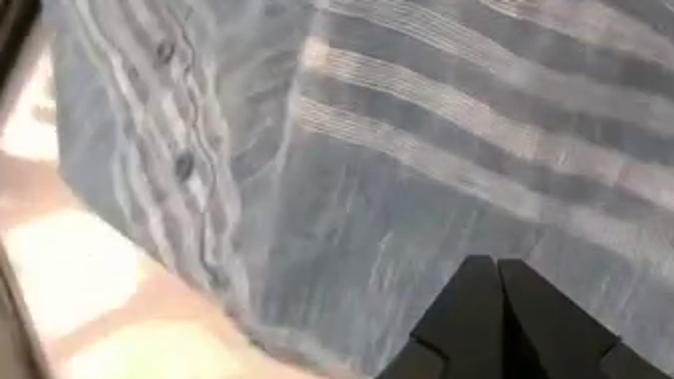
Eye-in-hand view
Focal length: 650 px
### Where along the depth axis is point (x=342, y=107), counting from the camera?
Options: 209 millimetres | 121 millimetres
209 millimetres

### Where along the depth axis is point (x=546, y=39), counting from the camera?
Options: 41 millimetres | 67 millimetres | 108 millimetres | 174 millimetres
174 millimetres

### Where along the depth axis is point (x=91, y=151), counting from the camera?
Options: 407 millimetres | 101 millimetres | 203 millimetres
407 millimetres

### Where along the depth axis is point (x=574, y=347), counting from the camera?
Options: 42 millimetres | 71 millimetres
71 millimetres

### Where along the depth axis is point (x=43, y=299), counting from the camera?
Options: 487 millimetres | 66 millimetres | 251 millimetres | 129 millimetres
487 millimetres

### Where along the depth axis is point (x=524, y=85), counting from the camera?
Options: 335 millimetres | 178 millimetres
178 millimetres

